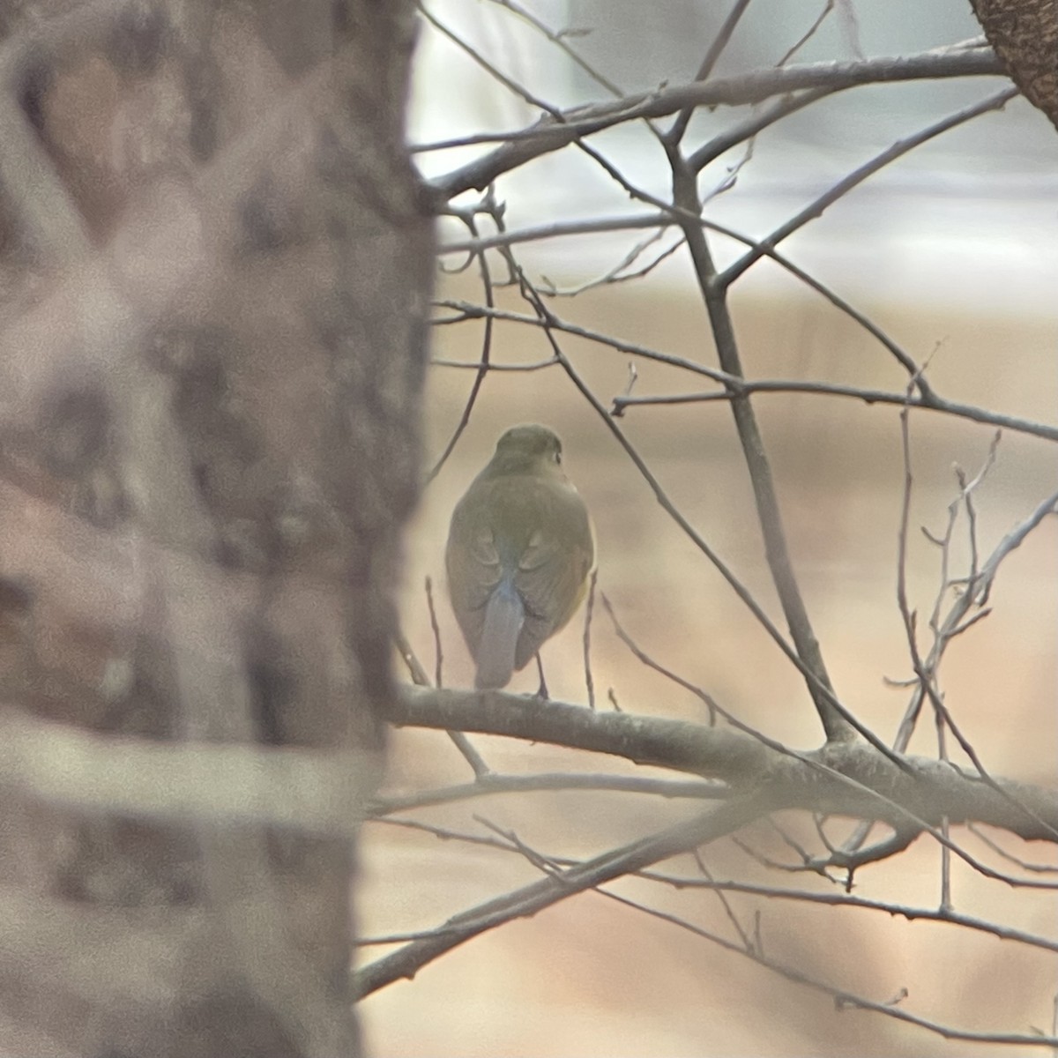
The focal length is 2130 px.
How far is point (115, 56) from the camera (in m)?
0.666
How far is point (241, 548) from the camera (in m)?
0.679
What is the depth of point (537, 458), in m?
1.208
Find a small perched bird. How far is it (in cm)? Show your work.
Position in the image: (518, 554)
Opposite edges: (497, 687), (535, 427)
Size in the image = sqrt((535 - 497)^2 + (687 - 427)^2) = 263 px
Actual size: about 14.1 cm
Distance from the camera = focal length * actual size / size in the image = 2130 * 14.1 / 263 = 114.2 cm
